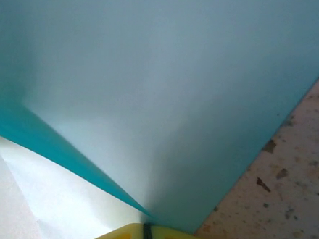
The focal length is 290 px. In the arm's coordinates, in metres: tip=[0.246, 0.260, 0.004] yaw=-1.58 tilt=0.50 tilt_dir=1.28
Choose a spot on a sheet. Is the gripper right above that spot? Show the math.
Sheet: at (165, 79)
Where the gripper would land: (148, 238)
Error right in the image ~ 0.006 m
Error up in the image ~ 0.052 m
Image right, in the arm's axes = (cos(yaw), sin(yaw)) = (cos(-1.58), sin(-1.58)) = (-0.009, -1.000)
Image up, in the arm's axes = (-sin(yaw), cos(yaw)) = (1.000, -0.009)
Move = error right * image right + error up * image up = 0.006 * (-0.009, -1.000) + 0.052 * (1.000, -0.009) = (0.052, -0.006) m
Target = tip + move = (0.246, 0.260) + (0.052, -0.006) = (0.298, 0.254) m
Distance to move = sqrt(0.052**2 + (-0.006)**2) = 0.052 m
Lined up (within 0.02 m)? 0.052 >= 0.02, so no
